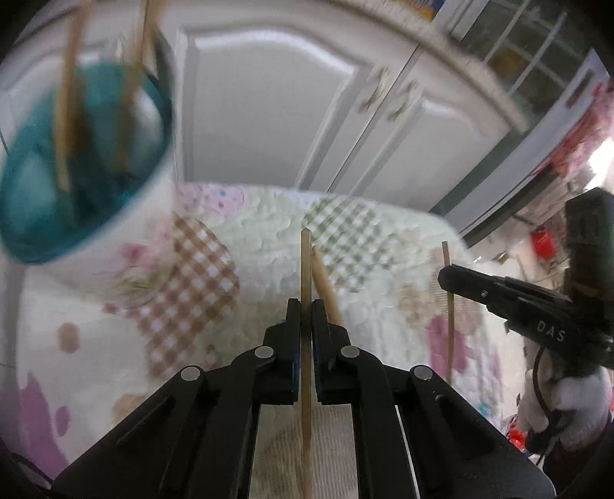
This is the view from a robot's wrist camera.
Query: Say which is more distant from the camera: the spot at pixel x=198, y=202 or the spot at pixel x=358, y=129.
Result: The spot at pixel x=358, y=129.
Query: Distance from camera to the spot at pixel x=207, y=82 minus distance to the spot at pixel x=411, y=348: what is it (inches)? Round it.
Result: 3 inches.
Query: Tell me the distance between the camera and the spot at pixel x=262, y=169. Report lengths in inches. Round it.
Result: 20 inches.
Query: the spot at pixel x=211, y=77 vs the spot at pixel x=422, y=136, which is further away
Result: The spot at pixel x=422, y=136.
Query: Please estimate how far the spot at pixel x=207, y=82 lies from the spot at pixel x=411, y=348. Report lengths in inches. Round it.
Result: 19 inches.
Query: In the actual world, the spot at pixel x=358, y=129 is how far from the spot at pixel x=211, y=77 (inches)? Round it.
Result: 12 inches.
